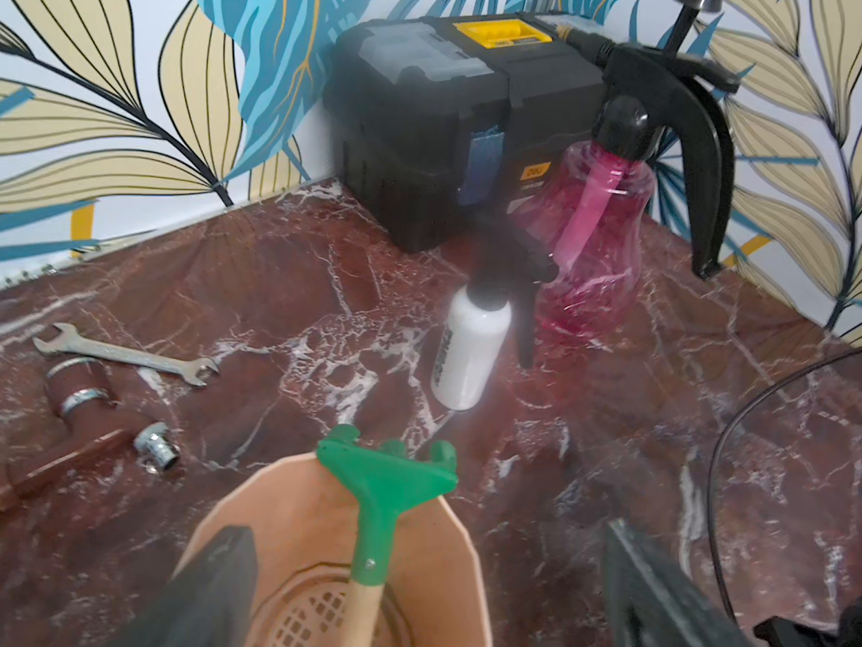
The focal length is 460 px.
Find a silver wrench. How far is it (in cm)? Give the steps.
Pixel: (124, 355)
Endpoints: (53, 338), (217, 372)
Size in the image = sqrt((217 - 53)^2 + (372 - 338)^2) = 167 px
Actual size: about 13.6 cm
Depth = focal length * actual size / size in the image = 460 * 13.6 / 167 = 37.5 cm
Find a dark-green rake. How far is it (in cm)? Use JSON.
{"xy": [383, 476], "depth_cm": 23.1}
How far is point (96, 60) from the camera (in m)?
0.407
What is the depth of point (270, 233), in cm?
52.7
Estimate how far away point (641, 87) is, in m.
0.343
